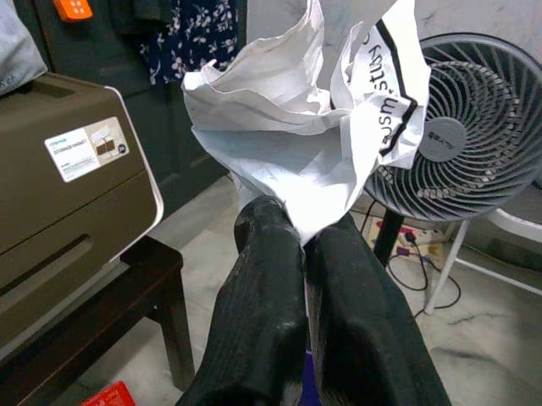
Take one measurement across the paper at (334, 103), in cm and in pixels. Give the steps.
Real span ~ 7.3 cm
Endpoints: (229, 168), (420, 52)
Span in pixels = sqrt((420 - 229)**2 + (168 - 52)**2) = 223 px
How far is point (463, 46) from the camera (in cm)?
42.6
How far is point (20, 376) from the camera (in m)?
0.418
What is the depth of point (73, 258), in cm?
39.9
